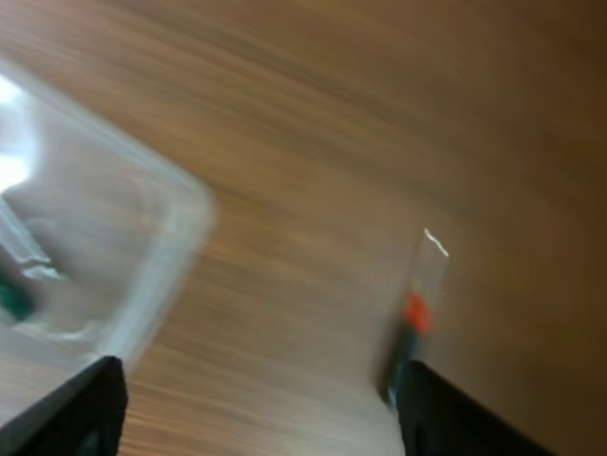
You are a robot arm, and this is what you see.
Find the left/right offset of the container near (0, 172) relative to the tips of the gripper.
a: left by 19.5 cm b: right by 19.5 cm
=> a
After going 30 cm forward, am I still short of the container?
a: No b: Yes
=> a
